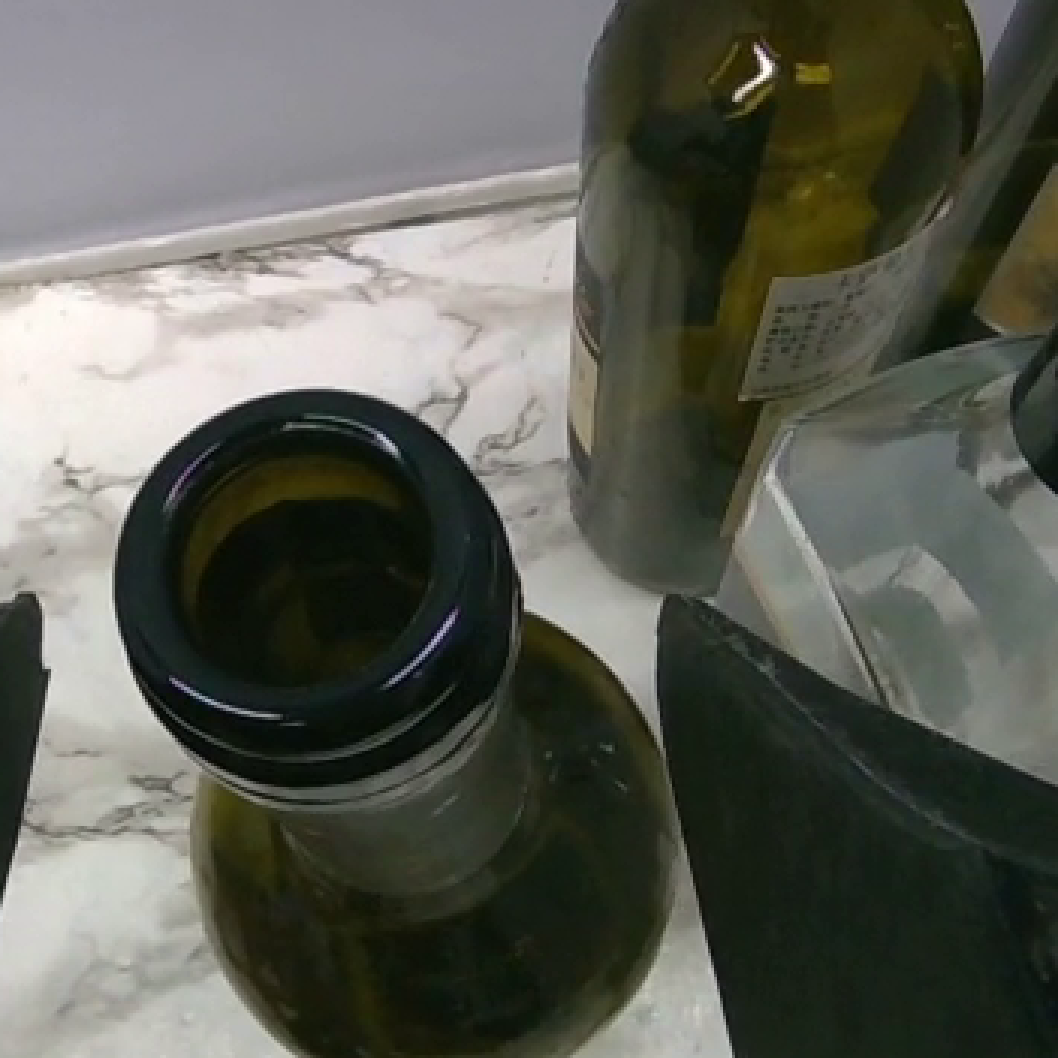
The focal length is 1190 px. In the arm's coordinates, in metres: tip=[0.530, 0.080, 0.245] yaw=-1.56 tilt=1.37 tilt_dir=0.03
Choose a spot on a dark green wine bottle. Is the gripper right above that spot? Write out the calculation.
Dark green wine bottle: at (507, 938)
Where the gripper would land: (467, 912)
Offset right in the image ≈ 0.018 m
Offset up in the image ≈ -0.034 m
Image right, in the arm's axes = (cos(yaw), sin(yaw)) = (cos(-1.56), sin(-1.56)) = (0.011, -1.000)
Image up, in the arm's axes = (-sin(yaw), cos(yaw)) = (1.000, 0.011)
Move = offset right × image right + offset up × image up = 0.018 × (0.011, -1.000) + (-0.034) × (1.000, 0.011) = (-0.034, -0.018) m
New position = tip + move = (0.530, 0.080) + (-0.034, -0.018) = (0.496, 0.062) m
Distance to move = √((-0.034)² + (-0.018)²) = 0.038 m
Lined up (within 0.02 m)? 0.038 ≥ 0.02, so no
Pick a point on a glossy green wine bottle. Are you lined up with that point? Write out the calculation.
Glossy green wine bottle: at (782, 94)
Where the gripper would land: (467, 912)
Offset right in the image ≈ 0.072 m
Offset up in the image ≈ 0.098 m
Image right, in the arm's axes = (cos(yaw), sin(yaw)) = (cos(-1.56), sin(-1.56)) = (0.011, -1.000)
Image up, in the arm's axes = (-sin(yaw), cos(yaw)) = (1.000, 0.011)
Move = offset right × image right + offset up × image up = 0.072 × (0.011, -1.000) + 0.098 × (1.000, 0.011) = (0.099, -0.071) m
New position = tip + move = (0.530, 0.080) + (0.099, -0.071) = (0.629, 0.009) m
Distance to move = √(0.099² + (-0.071)²) = 0.122 m
Lined up (within 0.02 m)? 0.122 ≥ 0.02, so no
